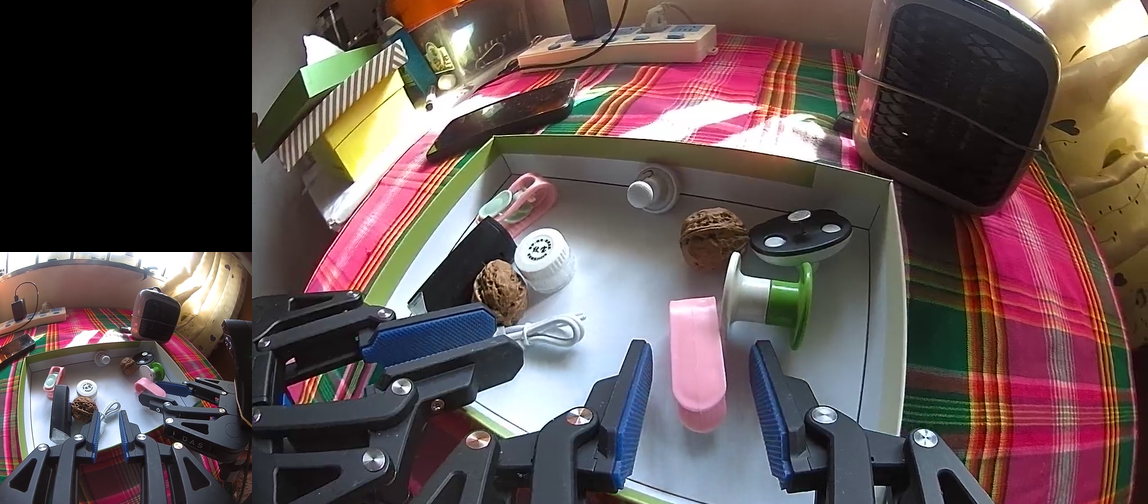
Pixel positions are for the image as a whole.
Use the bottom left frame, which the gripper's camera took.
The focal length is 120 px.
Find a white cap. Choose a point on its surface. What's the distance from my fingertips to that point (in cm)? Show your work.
Where the fingertips would meet: pixel (108, 415), depth ≈ 13.1 cm
White cap: pixel (87, 388), depth ≈ 14.9 cm
Ahead = object depth - fingertip depth = 14.9 - 13.1 = 1.8 cm
Right of the fingertips ≈ -2.7 cm
Down from the fingertips ≈ -2.8 cm
Total distance = √(ahead² + right² + down²) = √(1.8² + (-2.7)² + (-2.8)²) = 4.3 cm
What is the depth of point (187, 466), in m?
0.048
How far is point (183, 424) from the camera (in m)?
0.083
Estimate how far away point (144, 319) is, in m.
0.228
